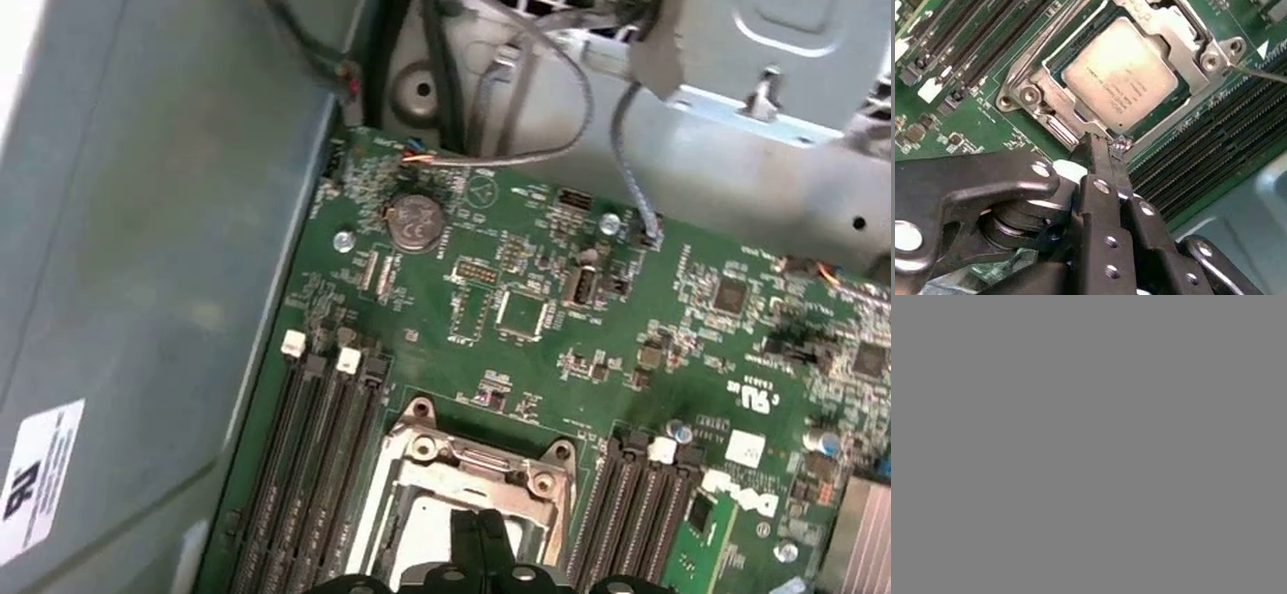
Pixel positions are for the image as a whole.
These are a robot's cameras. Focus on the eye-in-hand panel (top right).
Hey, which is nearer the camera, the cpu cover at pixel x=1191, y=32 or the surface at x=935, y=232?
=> the surface at x=935, y=232
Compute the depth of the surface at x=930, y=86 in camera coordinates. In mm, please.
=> 173 mm
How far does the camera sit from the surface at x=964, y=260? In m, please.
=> 0.098 m
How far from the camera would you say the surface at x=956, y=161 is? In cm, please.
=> 9.6 cm
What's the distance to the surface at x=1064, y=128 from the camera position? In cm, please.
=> 19.9 cm
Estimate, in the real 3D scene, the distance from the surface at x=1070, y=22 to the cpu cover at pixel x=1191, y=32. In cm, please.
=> 5.2 cm
